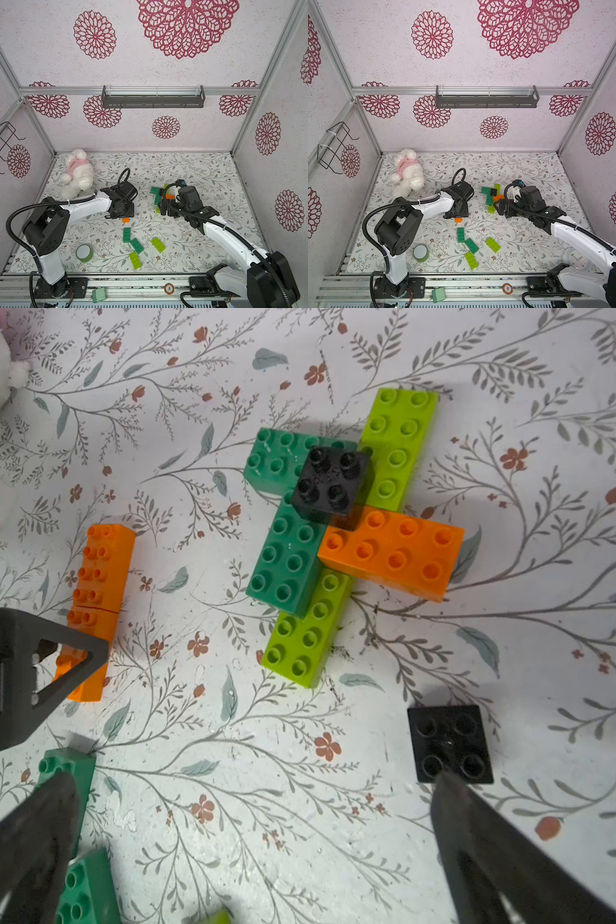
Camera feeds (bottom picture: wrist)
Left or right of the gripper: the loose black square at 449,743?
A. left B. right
B
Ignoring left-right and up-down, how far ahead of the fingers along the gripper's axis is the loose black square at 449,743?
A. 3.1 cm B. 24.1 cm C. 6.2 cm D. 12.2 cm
C
